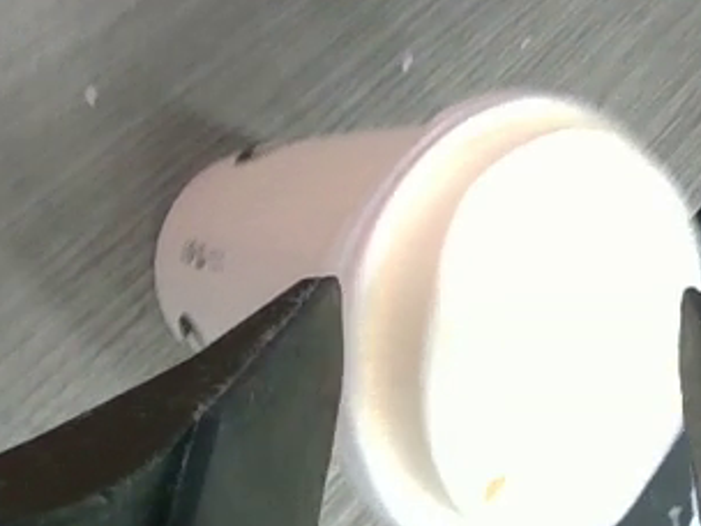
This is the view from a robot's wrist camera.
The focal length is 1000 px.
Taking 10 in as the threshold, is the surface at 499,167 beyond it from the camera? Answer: No.
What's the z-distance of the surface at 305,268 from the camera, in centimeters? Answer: 19.3 cm, roughly.
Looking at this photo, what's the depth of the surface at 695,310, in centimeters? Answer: It's about 12.9 cm away.
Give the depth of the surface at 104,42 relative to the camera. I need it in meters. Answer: Looks like 0.252 m.
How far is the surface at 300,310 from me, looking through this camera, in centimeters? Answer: It's about 13.0 cm away.
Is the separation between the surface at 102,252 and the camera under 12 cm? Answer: No.
